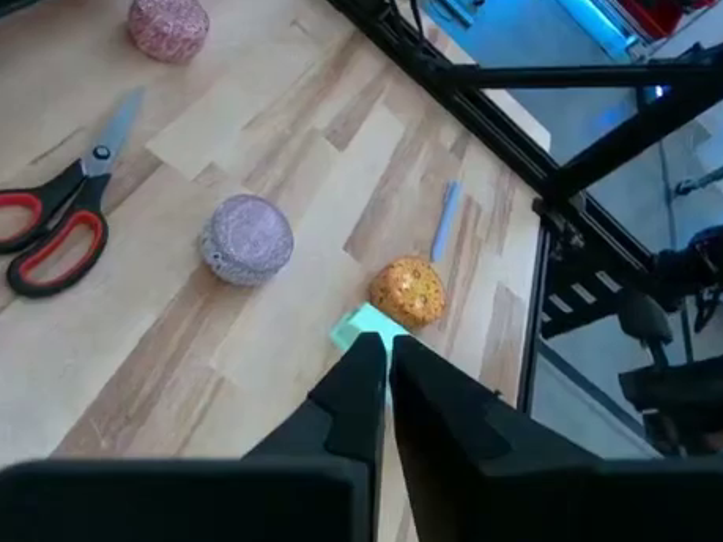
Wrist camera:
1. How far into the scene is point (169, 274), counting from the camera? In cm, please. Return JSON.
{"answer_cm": 36.8}
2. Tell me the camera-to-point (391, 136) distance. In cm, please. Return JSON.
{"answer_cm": 62.5}
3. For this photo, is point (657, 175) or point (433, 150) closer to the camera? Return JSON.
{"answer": "point (433, 150)"}
